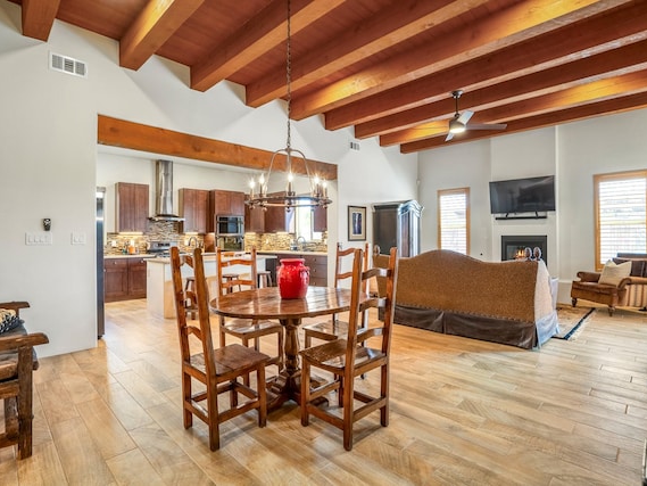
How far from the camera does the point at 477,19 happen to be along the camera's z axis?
3432mm

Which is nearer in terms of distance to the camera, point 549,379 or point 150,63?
point 549,379

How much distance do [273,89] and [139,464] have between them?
4185 mm

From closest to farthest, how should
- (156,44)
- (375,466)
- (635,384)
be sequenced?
(375,466) < (635,384) < (156,44)

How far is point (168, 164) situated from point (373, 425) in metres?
7.14

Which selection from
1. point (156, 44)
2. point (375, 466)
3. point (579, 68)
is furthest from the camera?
point (579, 68)

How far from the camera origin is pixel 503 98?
4.85 meters

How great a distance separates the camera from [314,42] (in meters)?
3.95

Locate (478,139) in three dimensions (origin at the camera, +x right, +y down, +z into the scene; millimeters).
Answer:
(2922, -1958, 6865)

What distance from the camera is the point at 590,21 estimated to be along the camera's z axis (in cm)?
345

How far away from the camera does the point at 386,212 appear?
691 centimetres

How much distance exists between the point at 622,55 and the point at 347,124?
138 inches

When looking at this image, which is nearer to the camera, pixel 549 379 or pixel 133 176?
pixel 549 379

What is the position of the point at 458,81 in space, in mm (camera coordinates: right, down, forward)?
(1661, -1984, 4460)

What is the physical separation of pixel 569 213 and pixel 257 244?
6912 mm

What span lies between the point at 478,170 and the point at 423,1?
210 inches

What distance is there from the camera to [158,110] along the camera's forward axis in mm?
4337

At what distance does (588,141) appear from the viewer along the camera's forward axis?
6415 millimetres

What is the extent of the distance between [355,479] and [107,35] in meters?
4.66

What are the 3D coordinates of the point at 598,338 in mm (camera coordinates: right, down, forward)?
(3086, 1070, 4068)

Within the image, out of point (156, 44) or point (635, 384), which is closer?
point (635, 384)

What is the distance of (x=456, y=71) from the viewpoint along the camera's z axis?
176 inches

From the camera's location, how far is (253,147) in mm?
5239
